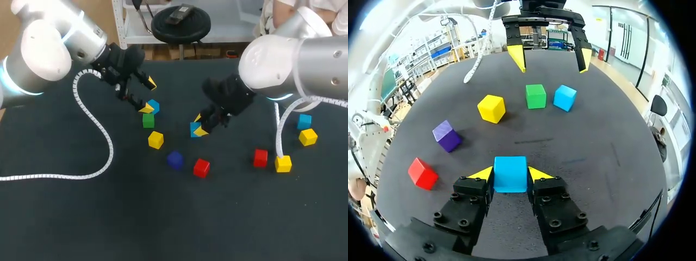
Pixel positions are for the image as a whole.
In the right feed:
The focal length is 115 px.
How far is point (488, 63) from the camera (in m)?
0.375
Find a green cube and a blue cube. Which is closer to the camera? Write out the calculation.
Green cube: at (535, 96), depth ≈ 17.5 cm
Blue cube: at (510, 171), depth ≈ 9.5 cm
Compare the depths: 9.5 < 17.5
Answer: blue cube
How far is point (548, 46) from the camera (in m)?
2.886
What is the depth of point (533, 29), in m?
1.673
